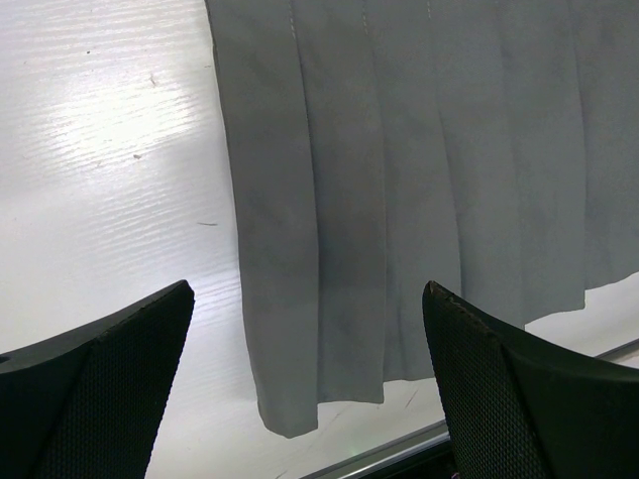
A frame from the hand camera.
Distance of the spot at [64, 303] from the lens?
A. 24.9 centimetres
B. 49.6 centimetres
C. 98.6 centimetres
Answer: A
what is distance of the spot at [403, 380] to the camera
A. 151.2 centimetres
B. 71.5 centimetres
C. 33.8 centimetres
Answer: C
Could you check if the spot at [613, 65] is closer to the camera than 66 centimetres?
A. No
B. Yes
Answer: B
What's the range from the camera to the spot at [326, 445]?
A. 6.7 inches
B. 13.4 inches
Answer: B
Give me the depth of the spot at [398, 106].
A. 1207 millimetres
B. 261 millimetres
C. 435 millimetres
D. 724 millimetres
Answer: B
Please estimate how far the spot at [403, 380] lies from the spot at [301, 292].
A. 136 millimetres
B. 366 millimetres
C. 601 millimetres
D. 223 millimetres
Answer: A
